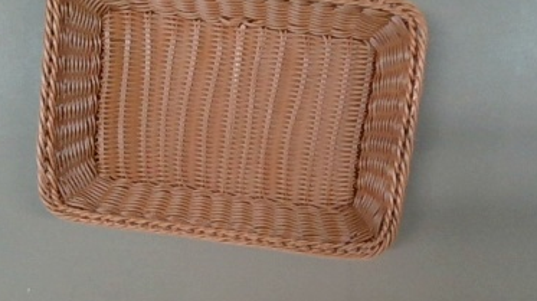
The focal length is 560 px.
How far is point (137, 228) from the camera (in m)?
0.535
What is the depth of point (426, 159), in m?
0.583
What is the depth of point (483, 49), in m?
0.565
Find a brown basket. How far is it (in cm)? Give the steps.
Location: (222, 107)
Opposite edges: (43, 81), (412, 133)
Apparent span = sqrt((412 - 43)^2 + (133 - 81)^2) = 373 px
Actual span ≈ 34.4 cm
Distance from the camera = focal length * actual span / apparent span = 560 * 34.4 / 373 = 51.6 cm
